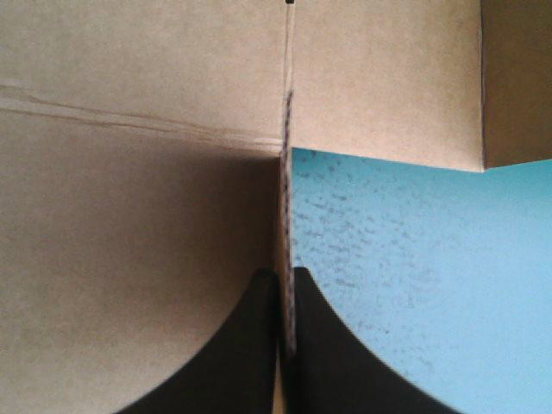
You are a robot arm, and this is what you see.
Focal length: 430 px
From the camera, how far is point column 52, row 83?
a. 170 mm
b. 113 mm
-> a.
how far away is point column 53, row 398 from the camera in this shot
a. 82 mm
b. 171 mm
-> b.
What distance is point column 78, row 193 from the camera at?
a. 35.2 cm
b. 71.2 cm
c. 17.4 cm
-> c.
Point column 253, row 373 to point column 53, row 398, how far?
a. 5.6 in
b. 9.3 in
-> a.
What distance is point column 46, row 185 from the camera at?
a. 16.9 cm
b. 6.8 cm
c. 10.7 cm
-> a.
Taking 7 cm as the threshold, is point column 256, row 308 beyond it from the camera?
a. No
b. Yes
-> b.
